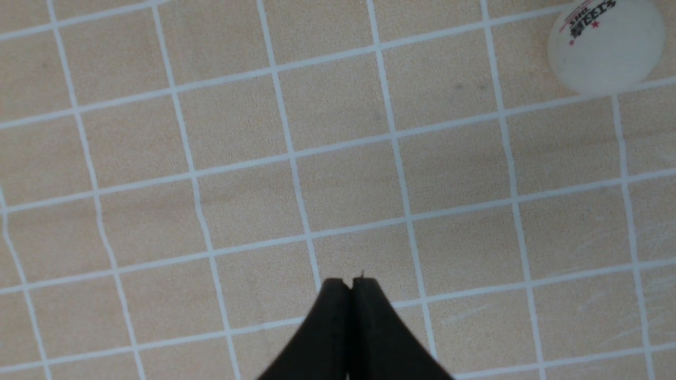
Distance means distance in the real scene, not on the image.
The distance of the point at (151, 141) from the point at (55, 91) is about 5 cm.
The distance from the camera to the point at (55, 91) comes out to 22 cm.
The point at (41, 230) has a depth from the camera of 23 cm.
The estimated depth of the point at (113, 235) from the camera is 23 cm.
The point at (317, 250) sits 22 cm from the camera.
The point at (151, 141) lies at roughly 22 cm from the camera.
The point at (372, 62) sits 21 cm from the camera.
